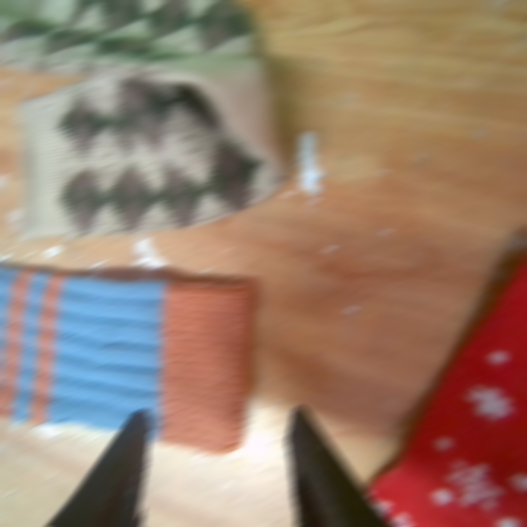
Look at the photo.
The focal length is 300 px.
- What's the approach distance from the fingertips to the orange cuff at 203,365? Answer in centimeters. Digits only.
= 4
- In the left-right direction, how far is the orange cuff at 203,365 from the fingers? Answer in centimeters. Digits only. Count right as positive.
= -1
